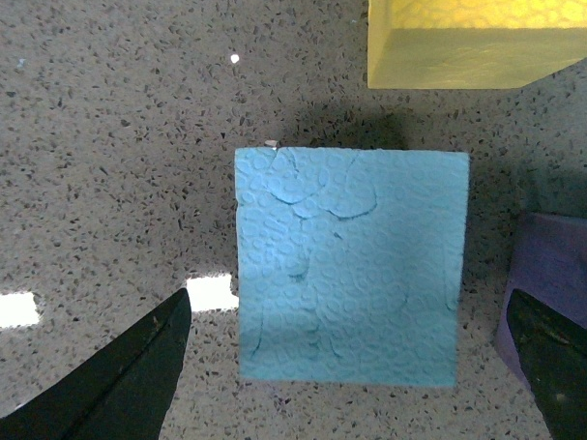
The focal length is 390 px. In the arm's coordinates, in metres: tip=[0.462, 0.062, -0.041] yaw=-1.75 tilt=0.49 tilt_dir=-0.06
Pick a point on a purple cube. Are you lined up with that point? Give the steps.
Purple cube: at (566, 256)
Where the gripper would land: (340, 299)
Gap right in the picture ≈ 0.066 m
Gap up in the picture ≈ 0.011 m
Picture right, in the arm's axes = (cos(yaw), sin(yaw)) = (cos(-1.75), sin(-1.75)) = (-0.178, -0.984)
Picture up, in the arm's axes = (-sin(yaw), cos(yaw)) = (0.984, -0.178)
Move = gap right * picture right + gap up * picture up = 0.066 * (-0.178, -0.984) + 0.011 * (0.984, -0.178) = (-0.001, -0.067) m
New position = tip + move = (0.462, 0.062) + (-0.001, -0.067) = (0.461, -0.005) m
Distance to move = sqrt((-0.001)^2 + (-0.067)^2) = 0.067 m
Lined up (within 0.02 m)? 0.067 >= 0.02, so no
